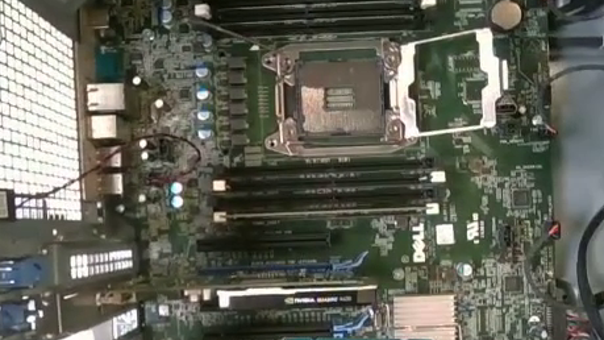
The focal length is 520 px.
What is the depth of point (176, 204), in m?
0.350
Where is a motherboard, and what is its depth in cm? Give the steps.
Pixel: (337, 171)
Edges: (119, 207), (550, 187)
Size in pixels = √((550 - 119)² + (207 - 187)²) = 431 px
Actual size ≈ 29.6 cm
Distance from the camera = focal length × actual size / size in pixels = 520 × 29.6 / 431 = 35.7 cm
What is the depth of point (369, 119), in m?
0.352
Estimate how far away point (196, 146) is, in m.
0.356
